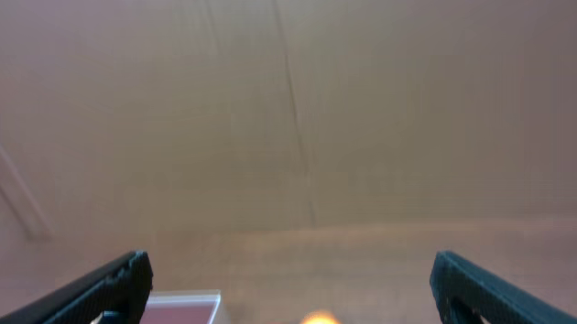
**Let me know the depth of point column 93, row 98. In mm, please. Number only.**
688

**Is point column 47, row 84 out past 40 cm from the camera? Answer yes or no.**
Yes

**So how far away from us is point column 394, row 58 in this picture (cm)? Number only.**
55.2

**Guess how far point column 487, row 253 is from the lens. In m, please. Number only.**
0.541

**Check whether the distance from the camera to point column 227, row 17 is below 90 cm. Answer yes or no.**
Yes

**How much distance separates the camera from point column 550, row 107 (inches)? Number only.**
21.2

